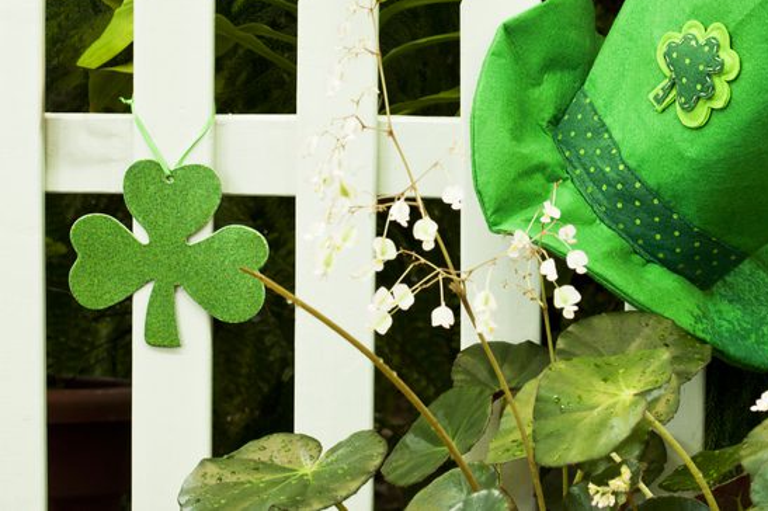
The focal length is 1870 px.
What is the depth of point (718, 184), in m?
1.323
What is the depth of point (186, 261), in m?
1.531
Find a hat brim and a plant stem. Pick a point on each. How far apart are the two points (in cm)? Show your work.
Hat brim: pixel (538, 163), depth ~ 139.8 cm
Plant stem: pixel (375, 364), depth ~ 120.9 cm
Gap across the image ~ 17.0 cm
Depth gap = 139.8 - 120.9 = 18.9 cm
Distance = sqrt(gap across the image**2 + depth gap**2) = sqrt(17.0**2 + 18.9**2) = 25.4 cm
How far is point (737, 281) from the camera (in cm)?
142.5
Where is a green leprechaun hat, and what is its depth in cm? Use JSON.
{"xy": [716, 107], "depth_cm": 130.5}
